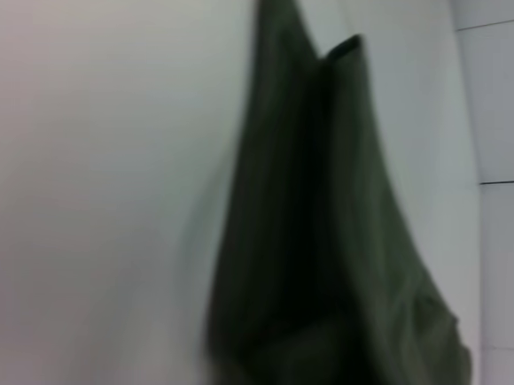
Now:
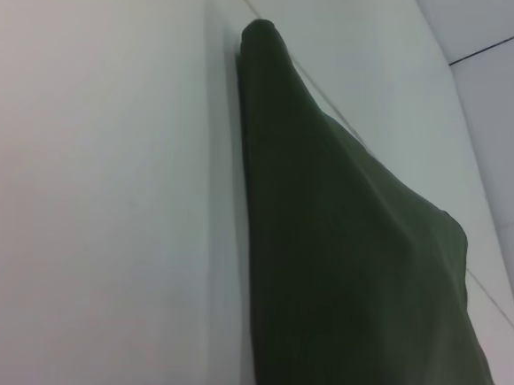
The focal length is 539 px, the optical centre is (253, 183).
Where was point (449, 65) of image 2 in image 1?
[480, 184]
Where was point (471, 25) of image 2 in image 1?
[511, 155]
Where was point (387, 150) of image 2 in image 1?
[424, 242]
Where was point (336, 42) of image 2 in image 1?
[413, 135]
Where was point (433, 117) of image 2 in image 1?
[459, 226]
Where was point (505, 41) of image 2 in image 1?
out of view
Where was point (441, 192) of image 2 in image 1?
[450, 296]
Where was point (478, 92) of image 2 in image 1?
[499, 217]
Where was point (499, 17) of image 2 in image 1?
out of view
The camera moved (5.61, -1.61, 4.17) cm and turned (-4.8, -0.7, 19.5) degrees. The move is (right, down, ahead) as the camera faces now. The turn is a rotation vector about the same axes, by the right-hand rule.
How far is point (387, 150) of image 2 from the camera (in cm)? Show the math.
In image 1: (424, 242)
Lens distortion: small
With the camera's turn undone = (424, 242) rotated by (4.8, 0.7, -19.5) degrees = (433, 136)
Disparity in x = 433 - 387 = 46 px
Pixels from centre = 433 - 253 = 180 px
Depth = (focal length * move right - pixels from centre * move ahead) / disparity = (539 * 5.61 - 180 * 4.17) / 46 = (3023.79 - 750.6) / 46 = 2273.19 / 46 = 49.4 cm
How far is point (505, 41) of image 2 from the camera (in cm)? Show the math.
In image 1: out of view, so can't triangulate
Depth by eye: about 107.3 cm
